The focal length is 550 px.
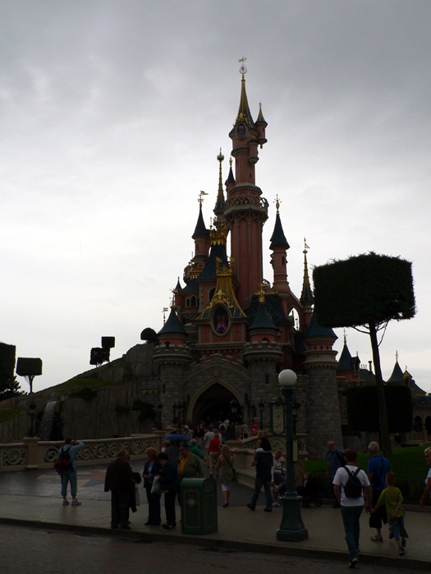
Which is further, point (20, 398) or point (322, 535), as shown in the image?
point (20, 398)

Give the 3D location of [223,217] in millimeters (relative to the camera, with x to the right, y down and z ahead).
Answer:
(955, -8072, 63781)

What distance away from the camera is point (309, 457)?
4647 centimetres

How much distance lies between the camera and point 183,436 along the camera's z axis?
17125 mm

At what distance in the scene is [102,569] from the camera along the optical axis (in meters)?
8.42

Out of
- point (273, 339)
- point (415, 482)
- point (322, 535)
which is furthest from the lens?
point (273, 339)

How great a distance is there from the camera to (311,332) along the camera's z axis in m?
50.3

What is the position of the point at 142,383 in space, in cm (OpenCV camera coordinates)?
(-672, 887, 5041)

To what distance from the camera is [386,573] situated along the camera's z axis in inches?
332

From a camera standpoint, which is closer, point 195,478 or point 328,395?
point 195,478

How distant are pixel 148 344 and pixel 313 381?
20922 millimetres

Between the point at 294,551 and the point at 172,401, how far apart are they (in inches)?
1492

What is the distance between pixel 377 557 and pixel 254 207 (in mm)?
49155

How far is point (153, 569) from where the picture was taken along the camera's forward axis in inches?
333

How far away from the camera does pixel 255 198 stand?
57375mm

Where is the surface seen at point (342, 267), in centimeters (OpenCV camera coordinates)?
(689, -104, 2969)

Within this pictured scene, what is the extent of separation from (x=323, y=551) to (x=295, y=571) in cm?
112

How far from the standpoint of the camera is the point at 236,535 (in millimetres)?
10703

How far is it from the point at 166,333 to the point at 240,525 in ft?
123

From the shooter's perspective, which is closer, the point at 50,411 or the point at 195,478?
the point at 195,478

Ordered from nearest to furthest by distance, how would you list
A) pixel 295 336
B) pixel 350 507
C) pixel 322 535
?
pixel 350 507
pixel 322 535
pixel 295 336

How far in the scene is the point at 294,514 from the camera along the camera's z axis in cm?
1030

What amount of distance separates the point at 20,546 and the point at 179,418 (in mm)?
34518
